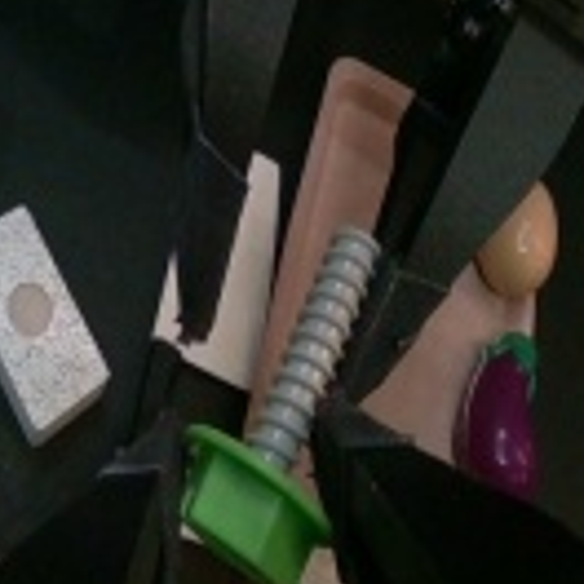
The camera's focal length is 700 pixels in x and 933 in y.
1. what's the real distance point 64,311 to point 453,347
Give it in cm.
21.7cm
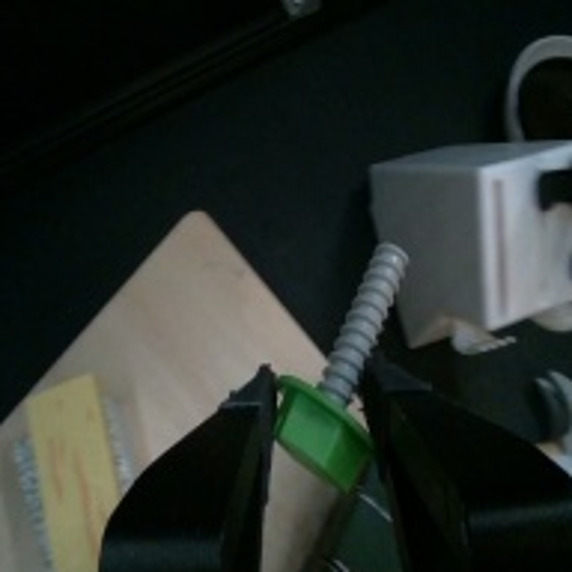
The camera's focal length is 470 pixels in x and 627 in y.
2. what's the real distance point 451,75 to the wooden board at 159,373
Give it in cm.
31.4cm
